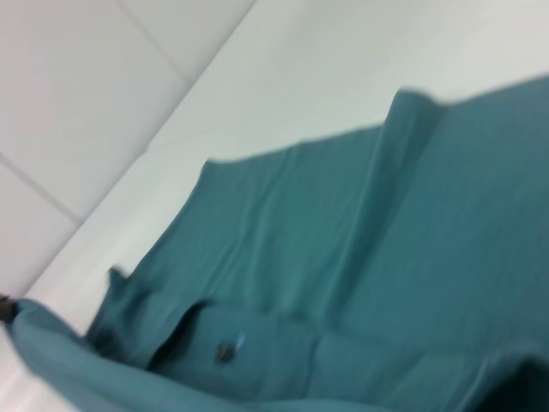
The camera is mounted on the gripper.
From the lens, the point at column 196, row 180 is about 72.7 centimeters away.
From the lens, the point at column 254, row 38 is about 106.1 centimeters away.
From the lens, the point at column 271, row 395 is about 33.9 centimeters away.
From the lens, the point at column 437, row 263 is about 32.4 centimeters away.
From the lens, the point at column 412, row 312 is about 31.1 centimeters away.
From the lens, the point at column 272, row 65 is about 85.6 centimeters away.
